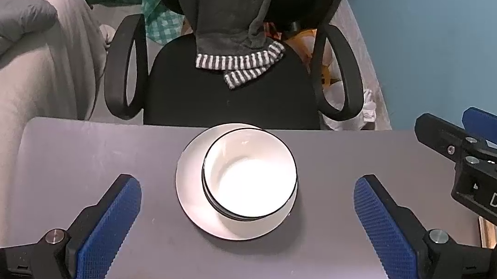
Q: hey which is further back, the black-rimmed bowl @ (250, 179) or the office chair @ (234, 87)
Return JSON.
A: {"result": "office chair"}
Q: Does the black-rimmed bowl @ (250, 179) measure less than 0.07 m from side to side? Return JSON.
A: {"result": false}
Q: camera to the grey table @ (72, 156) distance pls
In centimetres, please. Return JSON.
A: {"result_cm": 40.1}
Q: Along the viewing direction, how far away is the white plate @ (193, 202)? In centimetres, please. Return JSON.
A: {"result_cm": 37.6}
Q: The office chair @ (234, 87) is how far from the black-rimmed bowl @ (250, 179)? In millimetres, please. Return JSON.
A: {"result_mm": 470}
